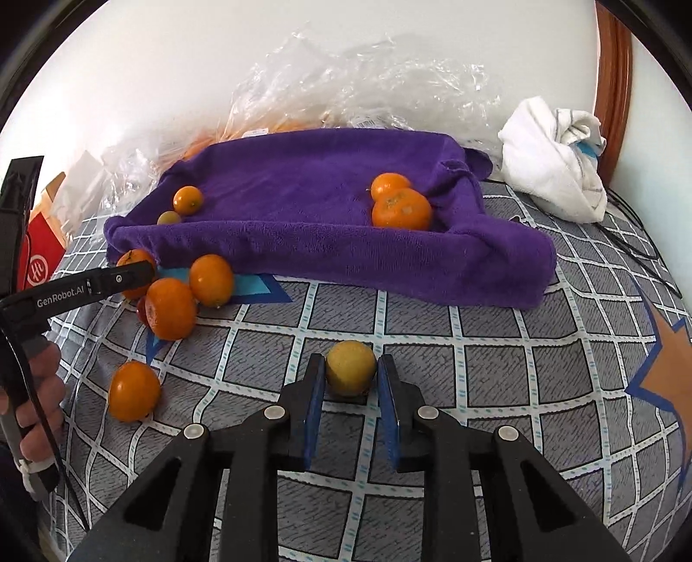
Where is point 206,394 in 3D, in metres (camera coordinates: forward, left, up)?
(0.123, 0.079, -0.055)

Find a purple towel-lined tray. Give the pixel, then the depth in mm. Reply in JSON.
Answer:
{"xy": [303, 182], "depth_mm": 253}

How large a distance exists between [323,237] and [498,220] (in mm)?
104

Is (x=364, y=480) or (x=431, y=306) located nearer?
(x=364, y=480)

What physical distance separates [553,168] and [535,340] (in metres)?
0.171

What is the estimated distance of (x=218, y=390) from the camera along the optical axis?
125mm

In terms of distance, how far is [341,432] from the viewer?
0.109 meters

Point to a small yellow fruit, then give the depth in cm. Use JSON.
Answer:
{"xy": [350, 368], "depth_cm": 10.7}

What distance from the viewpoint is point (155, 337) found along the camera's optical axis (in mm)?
148

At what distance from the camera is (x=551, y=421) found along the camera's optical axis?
0.096 meters

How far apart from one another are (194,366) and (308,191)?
0.183m

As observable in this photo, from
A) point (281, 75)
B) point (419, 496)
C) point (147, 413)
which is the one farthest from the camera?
point (281, 75)

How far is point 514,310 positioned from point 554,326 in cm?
3.0

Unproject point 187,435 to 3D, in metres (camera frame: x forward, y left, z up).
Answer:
(0.058, 0.047, -0.041)

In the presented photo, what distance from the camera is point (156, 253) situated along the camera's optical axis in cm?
18.6

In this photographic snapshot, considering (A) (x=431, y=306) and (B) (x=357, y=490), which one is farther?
(A) (x=431, y=306)

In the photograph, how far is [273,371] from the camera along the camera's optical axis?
0.132 metres

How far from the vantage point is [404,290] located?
154 millimetres

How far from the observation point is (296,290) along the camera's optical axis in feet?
0.544

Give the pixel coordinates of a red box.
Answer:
(41,255)
